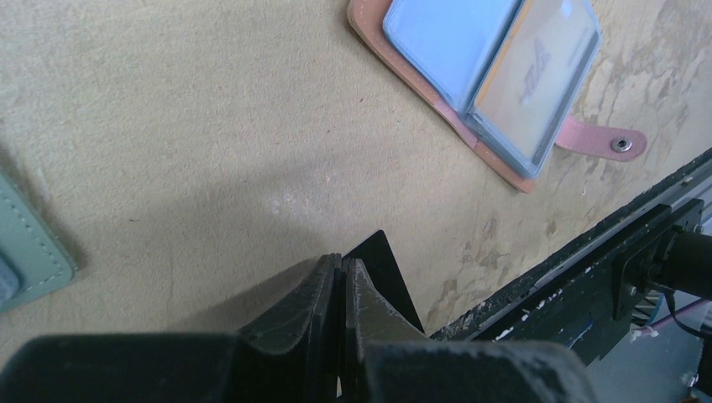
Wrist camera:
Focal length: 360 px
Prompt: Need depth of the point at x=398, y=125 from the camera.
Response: About 0.163 meters from the camera.

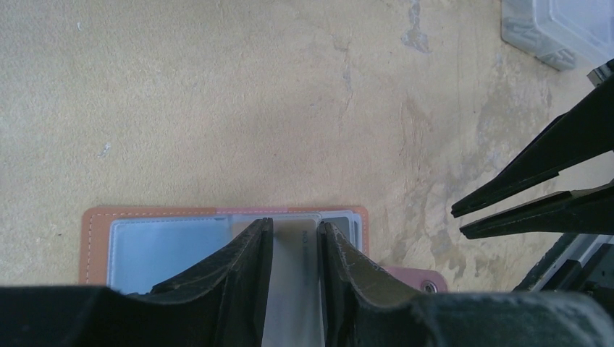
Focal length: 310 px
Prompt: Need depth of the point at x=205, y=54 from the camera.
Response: About 0.171 meters from the camera.

